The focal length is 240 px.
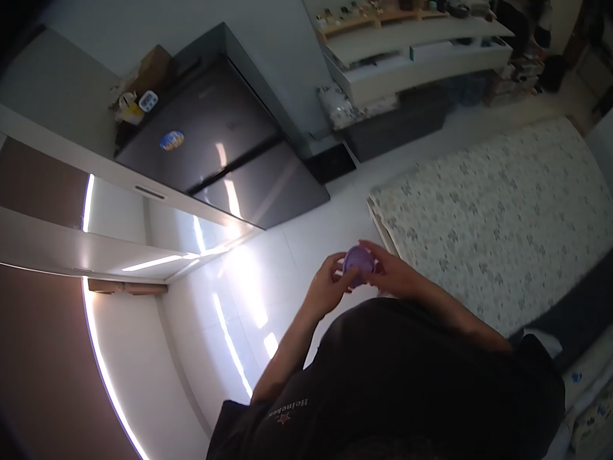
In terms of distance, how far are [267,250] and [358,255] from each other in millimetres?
1273

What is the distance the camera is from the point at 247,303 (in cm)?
163.7

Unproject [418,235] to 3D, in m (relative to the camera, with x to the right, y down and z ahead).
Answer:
(0.435, 0.017, 0.845)

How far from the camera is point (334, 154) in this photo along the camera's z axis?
1.591 m

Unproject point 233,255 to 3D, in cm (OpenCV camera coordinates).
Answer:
(-56.2, 19.4, 174.3)

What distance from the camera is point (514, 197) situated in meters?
0.730

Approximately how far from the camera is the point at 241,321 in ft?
5.317

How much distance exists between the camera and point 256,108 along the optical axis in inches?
29.50

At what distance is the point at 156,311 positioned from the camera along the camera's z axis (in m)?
1.795

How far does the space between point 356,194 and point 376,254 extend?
1.191 meters

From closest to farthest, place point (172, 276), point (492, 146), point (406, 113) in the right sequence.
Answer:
point (492, 146)
point (406, 113)
point (172, 276)

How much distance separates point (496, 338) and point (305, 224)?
4.652 ft

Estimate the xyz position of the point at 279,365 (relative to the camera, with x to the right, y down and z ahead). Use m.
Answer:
(-0.056, 0.256, 0.393)

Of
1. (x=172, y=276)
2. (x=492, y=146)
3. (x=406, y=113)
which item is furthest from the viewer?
(x=172, y=276)

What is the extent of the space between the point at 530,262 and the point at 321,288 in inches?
37.01

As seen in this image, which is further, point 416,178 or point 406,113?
point 406,113

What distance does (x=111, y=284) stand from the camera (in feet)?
4.425

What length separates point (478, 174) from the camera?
31.74 inches

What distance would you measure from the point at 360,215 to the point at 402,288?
3.979 feet

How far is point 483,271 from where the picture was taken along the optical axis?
0.724 m

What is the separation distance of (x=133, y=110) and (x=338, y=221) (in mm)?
1362

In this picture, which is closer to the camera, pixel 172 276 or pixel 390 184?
pixel 390 184
